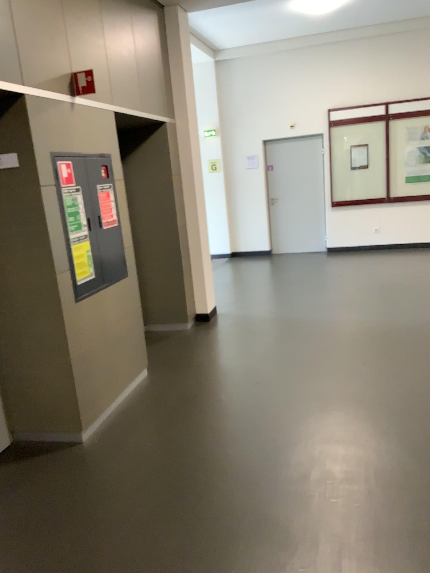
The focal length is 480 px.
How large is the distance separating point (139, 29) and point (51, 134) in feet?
5.77

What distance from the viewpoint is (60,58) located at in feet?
9.45

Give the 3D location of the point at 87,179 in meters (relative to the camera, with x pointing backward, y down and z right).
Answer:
(-3.17, -0.67, -0.83)

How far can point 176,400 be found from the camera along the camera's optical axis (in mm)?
3475

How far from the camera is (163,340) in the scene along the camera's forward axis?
4770 millimetres

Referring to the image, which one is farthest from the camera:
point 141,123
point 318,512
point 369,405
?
point 141,123

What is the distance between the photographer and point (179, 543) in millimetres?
2127

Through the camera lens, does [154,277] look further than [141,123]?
Yes

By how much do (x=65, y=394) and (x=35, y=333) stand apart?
0.41 metres

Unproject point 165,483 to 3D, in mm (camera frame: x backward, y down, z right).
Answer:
(-2543, 1075, -255)

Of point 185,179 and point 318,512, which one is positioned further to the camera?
point 185,179

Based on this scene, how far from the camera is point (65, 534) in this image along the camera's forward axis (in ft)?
7.40

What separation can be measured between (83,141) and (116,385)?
1.71 meters

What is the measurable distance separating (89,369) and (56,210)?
104 centimetres

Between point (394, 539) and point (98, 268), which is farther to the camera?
point (98, 268)

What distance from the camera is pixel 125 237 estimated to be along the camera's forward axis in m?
3.73

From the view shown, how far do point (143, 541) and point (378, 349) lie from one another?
8.59 ft

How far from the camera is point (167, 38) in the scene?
4.54 m

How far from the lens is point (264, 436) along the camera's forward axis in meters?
2.90

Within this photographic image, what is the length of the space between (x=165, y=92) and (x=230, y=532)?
3834 mm

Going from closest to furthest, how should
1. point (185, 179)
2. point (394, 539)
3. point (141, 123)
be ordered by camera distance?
1. point (394, 539)
2. point (141, 123)
3. point (185, 179)

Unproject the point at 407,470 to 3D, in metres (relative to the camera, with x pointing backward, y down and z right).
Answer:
(-2.47, 0.98, 1.00)

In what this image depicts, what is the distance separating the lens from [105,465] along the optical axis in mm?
2762
